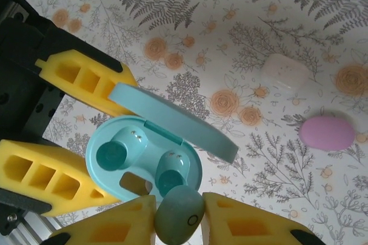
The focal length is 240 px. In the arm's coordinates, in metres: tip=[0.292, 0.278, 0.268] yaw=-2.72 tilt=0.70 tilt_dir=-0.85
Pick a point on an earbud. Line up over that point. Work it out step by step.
Earbud: pixel (180, 219)
Where the gripper would land: (178, 205)
Gap right in the image ≈ 0.004 m
Gap up in the image ≈ -0.003 m
Image right, in the arm's axes = (cos(yaw), sin(yaw)) = (cos(-2.72), sin(-2.72)) = (-0.912, -0.409)
Image up, in the arm's axes = (-sin(yaw), cos(yaw)) = (0.409, -0.912)
Move = gap right · image right + gap up · image up = 0.004 · (-0.912, -0.409) + (-0.003) · (0.409, -0.912) = (-0.005, 0.001) m
New position = tip + move = (0.292, 0.278) + (-0.005, 0.001) = (0.287, 0.279) m
Distance to move = √((-0.005)² + 0.001²) = 0.005 m
Lined up to begin with (within 0.02 m)? 0.005 < 0.02, so yes
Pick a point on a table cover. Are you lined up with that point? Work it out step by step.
Table cover: pixel (271, 6)
Where the gripper would land: (178, 205)
Gap right in the image ≈ 0.094 m
Gap up in the image ≈ 0.256 m
Image right, in the arm's axes = (cos(yaw), sin(yaw)) = (cos(-2.72), sin(-2.72)) = (-0.912, -0.409)
Image up, in the arm's axes = (-sin(yaw), cos(yaw)) = (0.409, -0.912)
Move = gap right · image right + gap up · image up = 0.094 · (-0.912, -0.409) + 0.256 · (0.409, -0.912) = (0.019, -0.272) m
New position = tip + move = (0.292, 0.278) + (0.019, -0.272) = (0.311, 0.006) m
Distance to move = √(0.019² + (-0.272)²) = 0.273 m
Lined up (within 0.02 m)? 0.273 ≥ 0.02, so no
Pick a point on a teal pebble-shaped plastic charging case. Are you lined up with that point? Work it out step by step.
Teal pebble-shaped plastic charging case: pixel (141, 158)
Where the gripper would land: (178, 205)
Gap right in the image ≈ -0.021 m
Gap up in the image ≈ 0.019 m
Image right, in the arm's axes = (cos(yaw), sin(yaw)) = (cos(-2.72), sin(-2.72)) = (-0.912, -0.409)
Image up, in the arm's axes = (-sin(yaw), cos(yaw)) = (0.409, -0.912)
Move = gap right · image right + gap up · image up = -0.021 · (-0.912, -0.409) + 0.019 · (0.409, -0.912) = (0.027, -0.009) m
New position = tip + move = (0.292, 0.278) + (0.027, -0.009) = (0.319, 0.269) m
Distance to move = √(0.027² + (-0.009)²) = 0.028 m
Lined up (within 0.02 m)? 0.028 ≥ 0.02, so no
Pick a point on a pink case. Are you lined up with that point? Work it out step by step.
Pink case: pixel (327, 132)
Where the gripper would land: (178, 205)
Gap right in the image ≈ 0.136 m
Gap up in the image ≈ 0.055 m
Image right, in the arm's axes = (cos(yaw), sin(yaw)) = (cos(-2.72), sin(-2.72)) = (-0.912, -0.409)
Image up, in the arm's axes = (-sin(yaw), cos(yaw)) = (0.409, -0.912)
Move = gap right · image right + gap up · image up = 0.136 · (-0.912, -0.409) + 0.055 · (0.409, -0.912) = (-0.102, -0.106) m
New position = tip + move = (0.292, 0.278) + (-0.102, -0.106) = (0.190, 0.172) m
Distance to move = √((-0.102)² + (-0.106)²) = 0.147 m
Lined up (within 0.02 m)? 0.147 ≥ 0.02, so no
